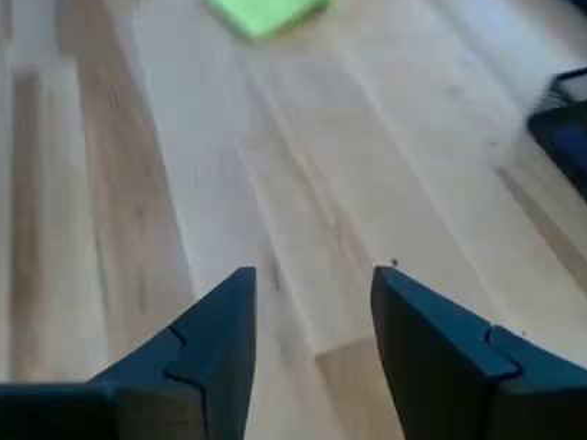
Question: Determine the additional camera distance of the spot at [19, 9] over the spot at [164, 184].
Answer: Roughly 0.086 m farther from the camera.

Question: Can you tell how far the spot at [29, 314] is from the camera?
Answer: Somewhere near 0.220 m.

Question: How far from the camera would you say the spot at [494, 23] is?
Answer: Roughly 0.341 m from the viewpoint.

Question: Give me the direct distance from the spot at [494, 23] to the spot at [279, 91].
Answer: approx 0.170 m

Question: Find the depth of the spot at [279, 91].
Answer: Roughly 0.302 m from the viewpoint.

